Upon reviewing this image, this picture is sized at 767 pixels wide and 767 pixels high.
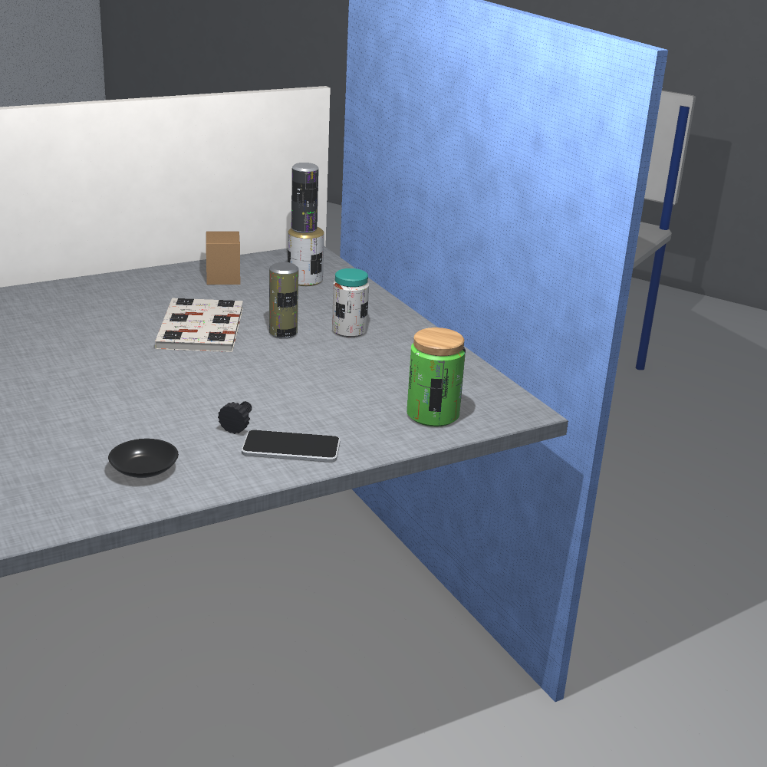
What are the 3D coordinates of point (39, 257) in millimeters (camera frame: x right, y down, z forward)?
(-687, -252, 2221)

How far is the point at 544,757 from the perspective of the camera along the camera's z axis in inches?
78.78

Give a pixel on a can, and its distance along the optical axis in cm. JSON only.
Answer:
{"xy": [304, 197], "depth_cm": 221.9}

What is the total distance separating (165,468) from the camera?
5.211 ft

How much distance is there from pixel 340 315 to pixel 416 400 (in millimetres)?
350

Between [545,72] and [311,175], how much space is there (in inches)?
22.51

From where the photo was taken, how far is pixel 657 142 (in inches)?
126.07

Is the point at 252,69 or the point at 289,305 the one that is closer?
the point at 289,305

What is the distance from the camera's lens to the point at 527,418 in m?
1.83

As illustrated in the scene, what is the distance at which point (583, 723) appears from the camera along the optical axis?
2082mm

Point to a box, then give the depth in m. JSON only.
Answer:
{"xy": [222, 258], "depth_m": 2.253}

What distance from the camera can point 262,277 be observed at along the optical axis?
2.33m

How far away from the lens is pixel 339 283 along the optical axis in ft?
6.67

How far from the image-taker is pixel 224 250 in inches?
88.41

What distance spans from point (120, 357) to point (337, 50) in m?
2.93

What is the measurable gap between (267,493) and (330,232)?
3016 mm

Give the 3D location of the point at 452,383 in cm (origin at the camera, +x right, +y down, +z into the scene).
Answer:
(10.9, -0.1, 175.2)

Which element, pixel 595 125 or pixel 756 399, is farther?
pixel 756 399

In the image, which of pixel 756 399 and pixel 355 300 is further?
pixel 756 399
